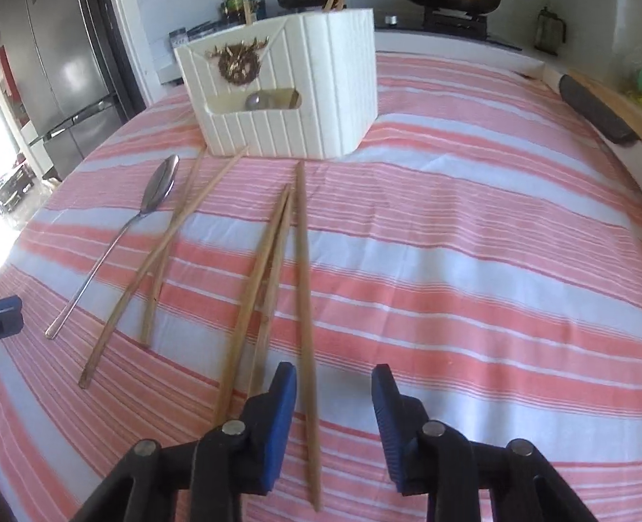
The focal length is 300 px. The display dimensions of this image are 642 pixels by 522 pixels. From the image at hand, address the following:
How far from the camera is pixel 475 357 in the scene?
0.12 metres

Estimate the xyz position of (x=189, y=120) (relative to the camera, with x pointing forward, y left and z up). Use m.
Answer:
(0.373, 0.192, 0.208)

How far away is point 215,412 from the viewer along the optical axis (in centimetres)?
11.9

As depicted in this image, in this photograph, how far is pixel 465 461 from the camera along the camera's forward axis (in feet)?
0.18

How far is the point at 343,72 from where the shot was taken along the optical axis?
190mm

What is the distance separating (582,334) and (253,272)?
0.636 ft

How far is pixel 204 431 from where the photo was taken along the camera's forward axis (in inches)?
4.48

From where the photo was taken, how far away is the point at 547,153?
0.23 meters

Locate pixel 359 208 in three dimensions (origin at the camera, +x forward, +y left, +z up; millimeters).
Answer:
(197, -25, 35)

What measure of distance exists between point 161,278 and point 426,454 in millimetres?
182

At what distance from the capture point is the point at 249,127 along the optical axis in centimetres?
23.9

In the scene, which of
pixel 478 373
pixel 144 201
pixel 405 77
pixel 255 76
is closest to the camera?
pixel 478 373

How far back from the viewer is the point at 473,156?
226 millimetres

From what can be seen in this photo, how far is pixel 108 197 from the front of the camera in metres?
0.28

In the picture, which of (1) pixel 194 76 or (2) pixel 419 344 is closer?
(2) pixel 419 344

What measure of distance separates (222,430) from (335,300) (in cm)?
9.5

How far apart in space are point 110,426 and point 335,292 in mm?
150

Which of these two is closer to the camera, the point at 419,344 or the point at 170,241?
the point at 419,344

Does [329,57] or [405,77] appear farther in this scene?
[405,77]

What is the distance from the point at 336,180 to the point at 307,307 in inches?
4.33

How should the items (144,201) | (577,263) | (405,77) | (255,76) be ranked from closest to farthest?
(577,263) → (255,76) → (144,201) → (405,77)

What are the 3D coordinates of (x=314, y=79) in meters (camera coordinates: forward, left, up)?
(0.187, 0.005, 0.131)

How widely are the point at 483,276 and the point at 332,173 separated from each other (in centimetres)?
13.5
